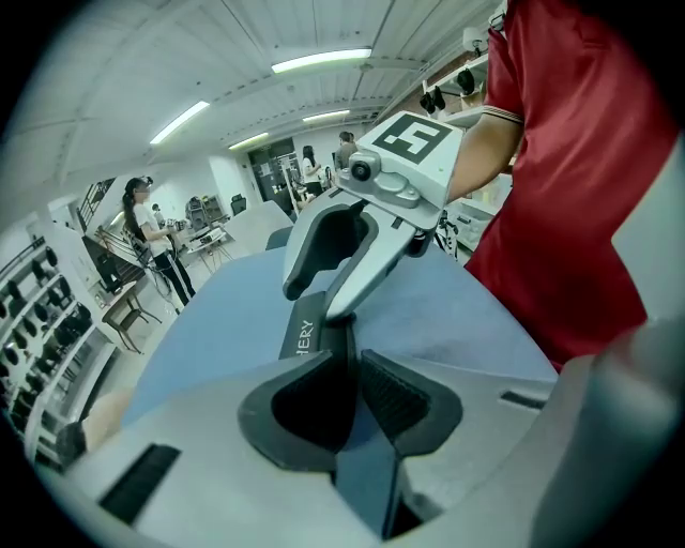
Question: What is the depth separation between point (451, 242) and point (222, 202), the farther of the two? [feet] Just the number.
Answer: 7.9

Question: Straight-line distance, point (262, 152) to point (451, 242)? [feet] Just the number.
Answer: 20.2

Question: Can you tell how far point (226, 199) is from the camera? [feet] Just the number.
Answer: 12.4

